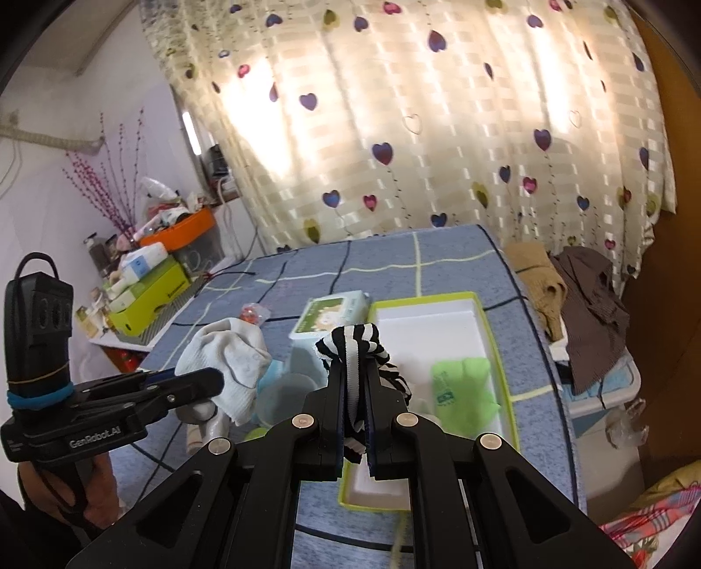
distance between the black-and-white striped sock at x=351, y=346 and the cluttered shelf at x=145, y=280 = 78.7 cm
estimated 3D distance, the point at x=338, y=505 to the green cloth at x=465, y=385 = 17.9 cm
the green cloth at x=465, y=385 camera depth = 25.9 cm
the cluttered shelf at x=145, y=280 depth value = 62.3 cm
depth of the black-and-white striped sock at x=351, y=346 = 11.4 cm
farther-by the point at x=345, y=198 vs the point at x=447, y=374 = 38.9 cm
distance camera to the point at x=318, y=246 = 72.2 cm
